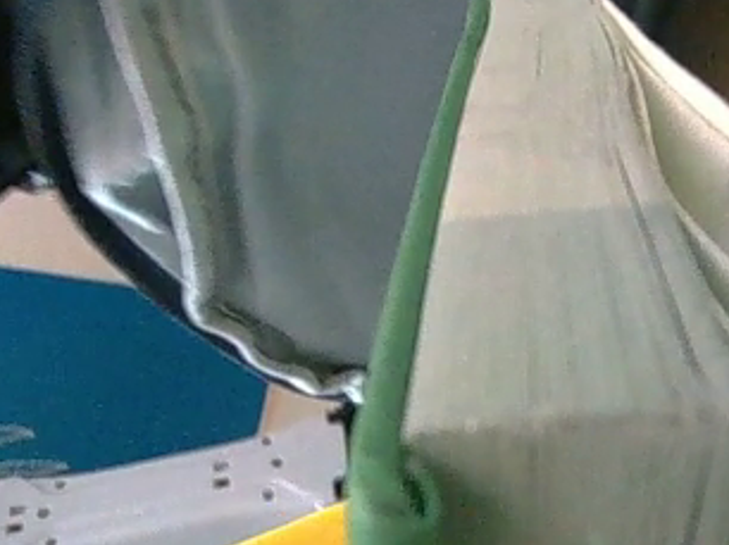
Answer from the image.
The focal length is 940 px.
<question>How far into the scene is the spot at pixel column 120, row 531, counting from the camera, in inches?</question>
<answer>19.7</answer>
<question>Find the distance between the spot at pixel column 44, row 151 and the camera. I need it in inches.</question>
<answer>8.2</answer>
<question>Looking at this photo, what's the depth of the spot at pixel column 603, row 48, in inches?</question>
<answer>3.2</answer>
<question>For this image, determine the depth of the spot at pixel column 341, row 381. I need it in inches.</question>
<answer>10.6</answer>
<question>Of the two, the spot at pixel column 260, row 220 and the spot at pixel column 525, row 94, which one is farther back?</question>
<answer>spot at pixel column 260, row 220</answer>
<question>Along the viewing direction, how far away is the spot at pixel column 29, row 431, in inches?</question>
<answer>31.5</answer>
